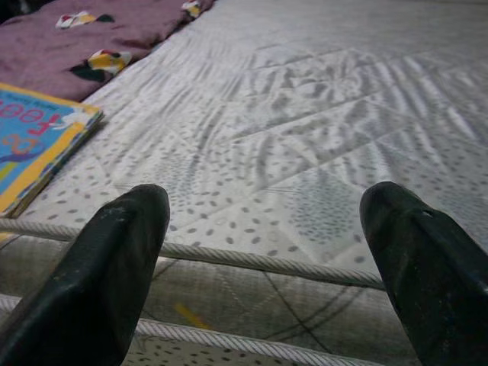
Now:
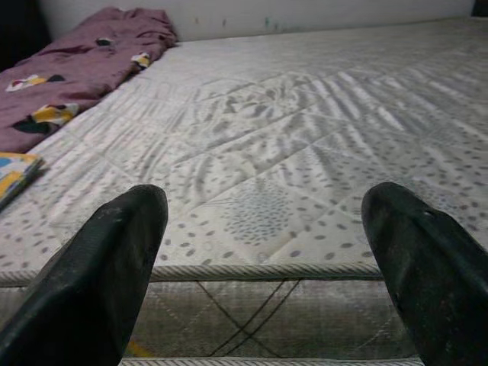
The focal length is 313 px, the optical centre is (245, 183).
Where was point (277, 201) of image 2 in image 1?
[340, 199]
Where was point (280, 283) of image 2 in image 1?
[345, 287]
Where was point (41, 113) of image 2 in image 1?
[97, 59]
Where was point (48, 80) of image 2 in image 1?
[97, 19]
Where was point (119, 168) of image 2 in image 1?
[177, 134]
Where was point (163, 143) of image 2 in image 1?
[221, 112]
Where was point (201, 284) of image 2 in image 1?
[267, 274]
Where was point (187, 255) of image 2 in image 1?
[252, 242]
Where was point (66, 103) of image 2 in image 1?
[120, 51]
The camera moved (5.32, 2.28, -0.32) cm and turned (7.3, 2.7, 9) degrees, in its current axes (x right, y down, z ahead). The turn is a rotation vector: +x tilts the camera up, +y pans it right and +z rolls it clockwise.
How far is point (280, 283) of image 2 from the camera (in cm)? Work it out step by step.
Same point in image 1: (345, 287)
Lens distortion: small
With the camera's turn undone = (345, 287) rotated by (-7.3, -2.7, -9) degrees = (352, 315)
Parallax in x = 352 - 280 = 72 px
Pixels from centre = 352 - 245 = 107 px
Depth = (focal length * move right - pixels from centre * move ahead) / parallax = (313 * 5.32 - 107 * (-0.32)) / 72 = (1665.16 - (-34.24)) / 72 = 1699.4 / 72 = 23.6 cm
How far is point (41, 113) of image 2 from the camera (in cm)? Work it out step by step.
Same point in image 1: (97, 59)
Lens distortion: small
With the camera's turn undone = (97, 59) rotated by (-7.3, -2.7, -9) degrees = (70, 126)
Parallax in x = 70 - 41 = 29 px
Pixels from centre = 70 - 245 = -175 px
Depth = (focal length * move right - pixels from centre * move ahead) / parallax = (313 * 5.32 - (-175) * (-0.32)) / 29 = (1665.16 - 56) / 29 = 1609.16 / 29 = 55.5 cm
